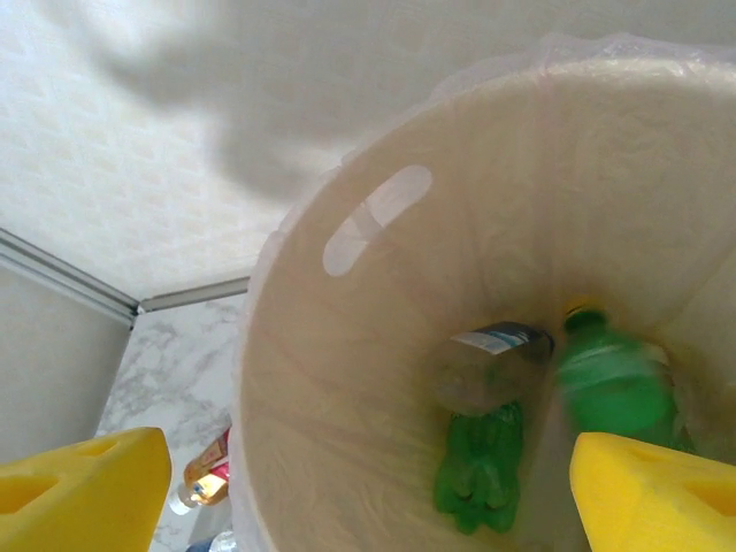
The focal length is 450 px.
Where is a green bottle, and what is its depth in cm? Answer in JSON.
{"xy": [476, 483], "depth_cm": 33.5}
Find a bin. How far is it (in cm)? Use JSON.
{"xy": [566, 169], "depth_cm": 27.1}
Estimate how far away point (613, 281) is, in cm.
34.3
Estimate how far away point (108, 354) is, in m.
0.834
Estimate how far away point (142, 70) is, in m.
0.407
